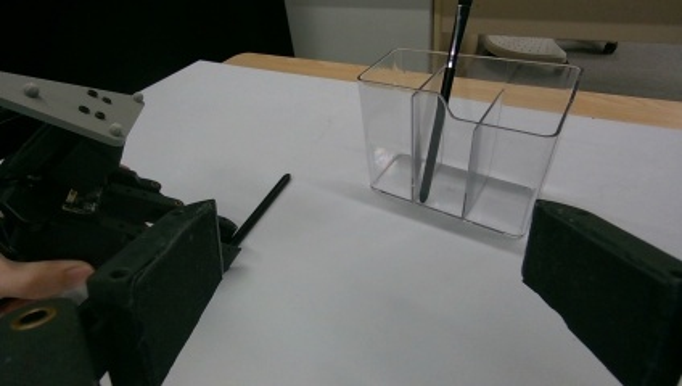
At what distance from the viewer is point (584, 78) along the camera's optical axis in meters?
1.555

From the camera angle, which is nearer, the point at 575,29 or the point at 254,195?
the point at 254,195

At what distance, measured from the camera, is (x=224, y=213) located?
1.016ft

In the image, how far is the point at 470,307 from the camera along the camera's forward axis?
0.696ft

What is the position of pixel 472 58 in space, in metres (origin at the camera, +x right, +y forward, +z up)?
(0.093, 0.243, 0.094)

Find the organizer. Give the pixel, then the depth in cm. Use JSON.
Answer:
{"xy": [467, 151], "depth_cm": 22.3}

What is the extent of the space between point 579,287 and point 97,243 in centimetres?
21.5

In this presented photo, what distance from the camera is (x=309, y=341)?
21.0cm

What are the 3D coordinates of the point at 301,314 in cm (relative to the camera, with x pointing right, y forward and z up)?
(-2.4, 22.5, -7.8)

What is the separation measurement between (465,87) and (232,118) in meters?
0.296

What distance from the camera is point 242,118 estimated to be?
1.440ft

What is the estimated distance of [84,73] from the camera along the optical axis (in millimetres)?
985

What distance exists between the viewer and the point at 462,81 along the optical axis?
0.836 feet

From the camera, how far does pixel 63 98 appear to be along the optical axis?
0.168 metres

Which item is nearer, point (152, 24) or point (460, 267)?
point (460, 267)

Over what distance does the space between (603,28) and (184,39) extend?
4.578ft

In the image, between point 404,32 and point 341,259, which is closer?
point 341,259

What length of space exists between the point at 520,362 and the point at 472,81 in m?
0.184
